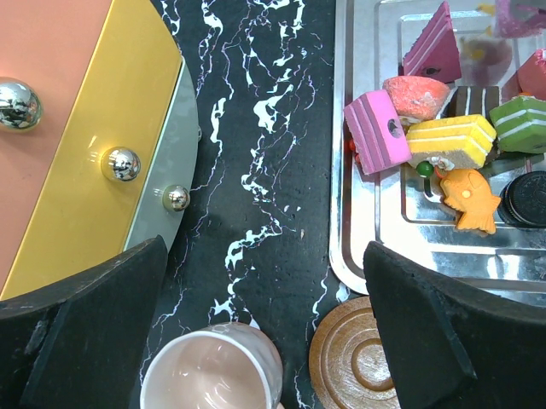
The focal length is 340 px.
**What's the real length of the pink sweet at [372, 119], longest dimension?
(a) 6.4 cm
(b) 21.6 cm
(c) 3.5 cm
(d) 11.8 cm**
a

**Give me the depth of the silver steel tray.
(a) 30.4 cm
(b) 54.3 cm**
a

